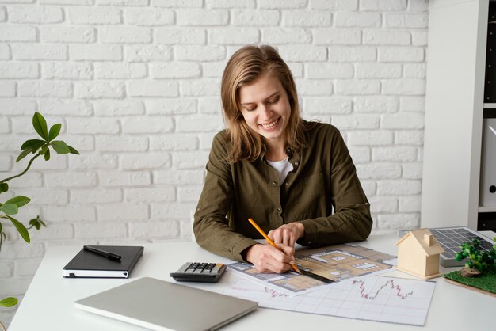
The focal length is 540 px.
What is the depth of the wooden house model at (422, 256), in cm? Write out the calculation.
Edge pixels: (423, 228), (423, 278)
Real size across the line of sight ≈ 11.1 cm
Size in the image = 278 − 228 = 50 px
Distance from the camera = focal length × real size ÷ size in the image = 540 × 11.1 ÷ 50 = 119.9 cm
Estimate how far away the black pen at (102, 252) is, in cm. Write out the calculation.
Edge pixels: (83, 247), (121, 259)
Real size across the line of sight ≈ 9.9 cm
Size in the image = √((121 − 83)² + (259 − 247)²) = 40 px
Distance from the camera = focal length × real size ÷ size in the image = 540 × 9.9 ÷ 40 = 133.7 cm
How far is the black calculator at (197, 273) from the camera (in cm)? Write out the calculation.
Edge pixels: (169, 273), (223, 275)
Real size across the line of sight ≈ 11.8 cm
Size in the image = √((223 − 169)² + (275 − 273)²) = 54 px
Distance from the camera = focal length × real size ÷ size in the image = 540 × 11.8 ÷ 54 = 118.0 cm
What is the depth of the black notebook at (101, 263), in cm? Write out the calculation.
Edge pixels: (68, 261), (138, 262)
Real size across the line of sight ≈ 16.0 cm
Size in the image = √((138 − 68)² + (262 − 261)²) = 70 px
Distance from the camera = focal length × real size ÷ size in the image = 540 × 16.0 ÷ 70 = 123.4 cm
